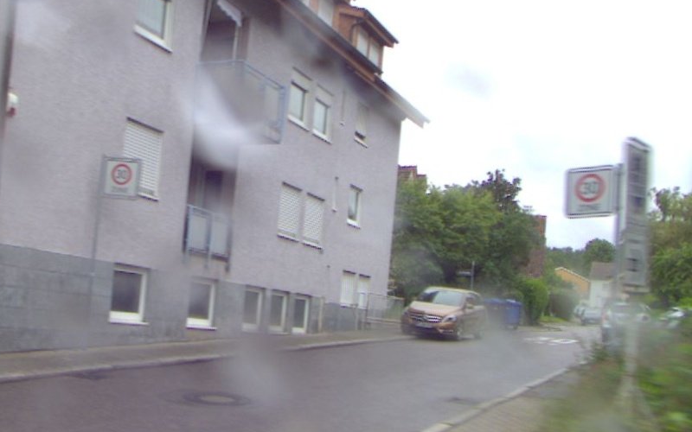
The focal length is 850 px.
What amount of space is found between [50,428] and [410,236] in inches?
1360

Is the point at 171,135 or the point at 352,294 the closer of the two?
the point at 171,135

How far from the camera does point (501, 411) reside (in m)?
11.6

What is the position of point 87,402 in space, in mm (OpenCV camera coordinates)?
(-2990, 2077, 9483)

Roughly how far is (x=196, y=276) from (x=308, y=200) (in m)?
5.70

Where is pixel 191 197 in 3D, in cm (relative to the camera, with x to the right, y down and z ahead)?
(-349, -42, 1909)

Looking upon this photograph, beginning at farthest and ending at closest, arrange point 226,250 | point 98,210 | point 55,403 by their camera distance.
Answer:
1. point 226,250
2. point 98,210
3. point 55,403

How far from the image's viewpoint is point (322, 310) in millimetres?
23538

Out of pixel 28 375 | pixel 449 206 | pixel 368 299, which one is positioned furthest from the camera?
pixel 449 206

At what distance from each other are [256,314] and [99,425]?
39.5ft

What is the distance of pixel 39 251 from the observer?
1285cm

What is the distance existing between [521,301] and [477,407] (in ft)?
129

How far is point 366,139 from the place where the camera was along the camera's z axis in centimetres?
3056

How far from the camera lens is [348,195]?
2904 cm

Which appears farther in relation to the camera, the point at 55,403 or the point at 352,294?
the point at 352,294

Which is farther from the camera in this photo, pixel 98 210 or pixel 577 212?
pixel 98 210

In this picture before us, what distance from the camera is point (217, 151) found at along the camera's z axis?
19.1 m

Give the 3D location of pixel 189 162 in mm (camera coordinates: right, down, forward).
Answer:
(-3134, -1040, 16988)

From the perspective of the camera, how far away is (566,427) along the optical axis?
27.2 feet

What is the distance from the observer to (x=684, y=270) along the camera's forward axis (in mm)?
58868

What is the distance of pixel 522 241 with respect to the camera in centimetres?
4430

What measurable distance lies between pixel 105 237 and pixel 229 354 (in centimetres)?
323

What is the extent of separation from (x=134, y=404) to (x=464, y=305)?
1916 cm
